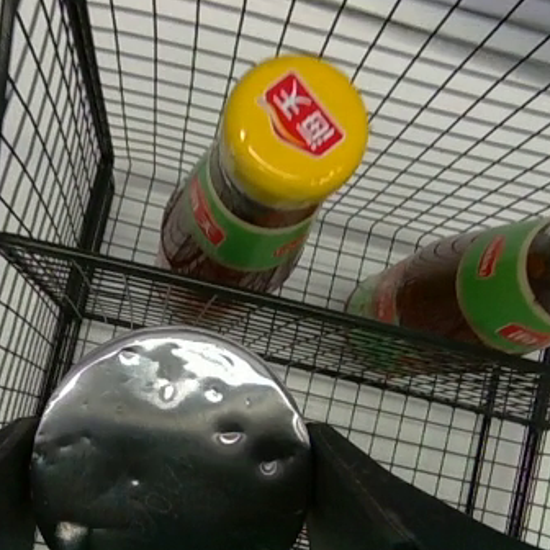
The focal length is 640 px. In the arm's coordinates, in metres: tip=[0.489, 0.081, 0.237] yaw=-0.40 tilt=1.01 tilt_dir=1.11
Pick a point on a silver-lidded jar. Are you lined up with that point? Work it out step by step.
Silver-lidded jar: at (169, 467)
Going straight down, the gripper lands at: (173, 434)
Gap right in the image ≈ -0.001 m
Gap up in the image ≈ -0.007 m
Image right, in the arm's axes = (cos(yaw), sin(yaw)) = (cos(-0.40), sin(-0.40)) = (0.921, -0.389)
Image up, in the arm's axes = (-sin(yaw), cos(yaw)) = (0.389, 0.921)
Move = gap right × image right + gap up × image up = -0.001 × (0.921, -0.389) + (-0.007) × (0.389, 0.921) = (-0.004, -0.006) m
Goal = tip + move = (0.489, 0.081) + (-0.004, -0.006) = (0.485, 0.075) m
Distance to move = √((-0.004)² + (-0.006)²) = 0.007 m
Lined up (within 0.02 m)? 0.007 < 0.02, so yes
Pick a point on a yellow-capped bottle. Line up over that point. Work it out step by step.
Yellow-capped bottle: at (290, 143)
Going straight down, the gripper lands at: (173, 434)
Gap right in the image ≈ 0.024 m
Gap up in the image ≈ 0.062 m
Image right, in the arm's axes = (cos(yaw), sin(yaw)) = (cos(-0.40), sin(-0.40)) = (0.921, -0.389)
Image up, in the arm's axes = (-sin(yaw), cos(yaw)) = (0.389, 0.921)
Move = gap right × image right + gap up × image up = 0.024 × (0.921, -0.389) + 0.062 × (0.389, 0.921) = (0.046, 0.048) m
Goal = tip + move = (0.489, 0.081) + (0.046, 0.048) = (0.535, 0.129) m
Distance to move = √(0.046² + 0.048²) = 0.066 m
Lined up to begin with (within 0.02 m)? 0.066 ≥ 0.02, so no
